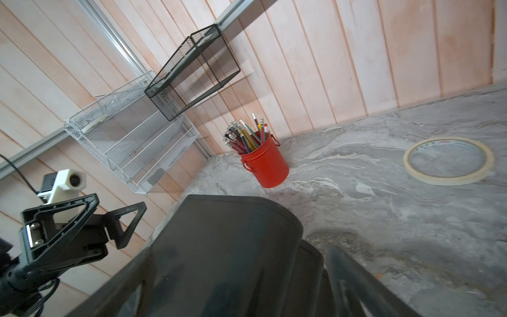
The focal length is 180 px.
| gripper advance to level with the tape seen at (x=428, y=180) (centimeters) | 16.5 |
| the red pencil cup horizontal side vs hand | right |
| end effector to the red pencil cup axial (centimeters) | 32.2 |
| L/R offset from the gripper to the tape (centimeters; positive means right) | 28.0 |
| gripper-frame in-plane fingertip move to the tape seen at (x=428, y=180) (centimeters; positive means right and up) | 28.0, -6.2 |
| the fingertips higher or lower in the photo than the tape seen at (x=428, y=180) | lower |
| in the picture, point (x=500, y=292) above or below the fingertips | below |
